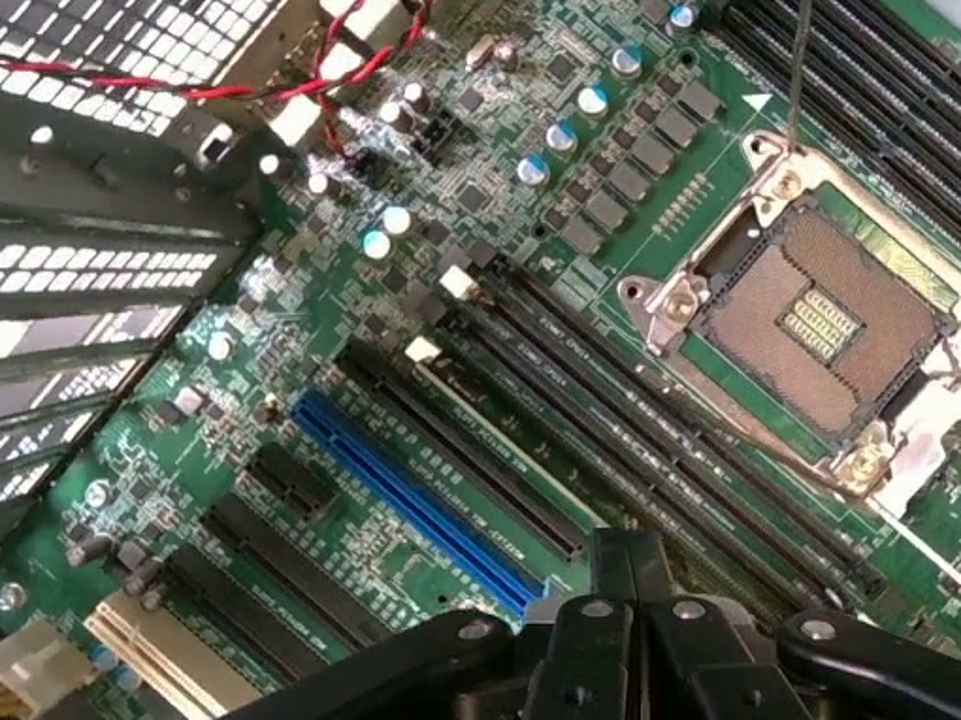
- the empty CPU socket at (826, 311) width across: 6.0 cm
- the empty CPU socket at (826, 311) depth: 21.6 cm
